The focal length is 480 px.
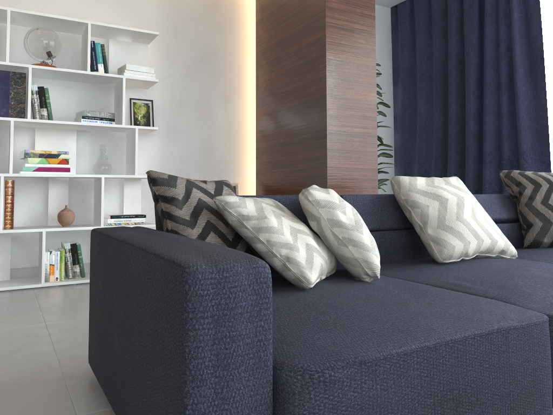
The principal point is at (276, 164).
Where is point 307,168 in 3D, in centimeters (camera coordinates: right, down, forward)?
(22, 2, 345)

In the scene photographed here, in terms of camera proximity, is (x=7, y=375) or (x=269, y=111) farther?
(x=269, y=111)

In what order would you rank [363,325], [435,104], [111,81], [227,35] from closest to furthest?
1. [363,325]
2. [111,81]
3. [227,35]
4. [435,104]

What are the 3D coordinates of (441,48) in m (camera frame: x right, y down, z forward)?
(1.55, -1.09, 4.48)

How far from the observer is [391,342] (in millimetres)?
1010

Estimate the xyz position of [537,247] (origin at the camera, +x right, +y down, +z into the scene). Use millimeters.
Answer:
(1379, 435, 2525)

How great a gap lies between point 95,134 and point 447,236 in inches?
106

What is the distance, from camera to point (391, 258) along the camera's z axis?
216 cm

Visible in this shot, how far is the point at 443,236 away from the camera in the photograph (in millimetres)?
2003

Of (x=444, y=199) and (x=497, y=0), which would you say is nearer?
(x=444, y=199)

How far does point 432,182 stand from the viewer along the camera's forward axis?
223 cm

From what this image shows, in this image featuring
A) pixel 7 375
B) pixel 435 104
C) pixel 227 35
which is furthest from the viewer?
pixel 435 104

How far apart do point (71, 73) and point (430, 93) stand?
318 centimetres

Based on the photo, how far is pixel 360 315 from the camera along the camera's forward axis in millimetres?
1158

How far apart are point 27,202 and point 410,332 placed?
3078mm

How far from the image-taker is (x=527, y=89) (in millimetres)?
3752

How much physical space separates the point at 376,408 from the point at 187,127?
10.7 ft

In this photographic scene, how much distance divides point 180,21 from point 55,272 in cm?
219

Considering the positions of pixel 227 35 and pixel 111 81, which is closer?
pixel 111 81

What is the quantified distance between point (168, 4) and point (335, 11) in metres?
1.46

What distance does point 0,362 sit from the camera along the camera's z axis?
1.76 meters

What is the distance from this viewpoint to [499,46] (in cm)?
394

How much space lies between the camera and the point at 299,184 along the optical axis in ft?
11.6
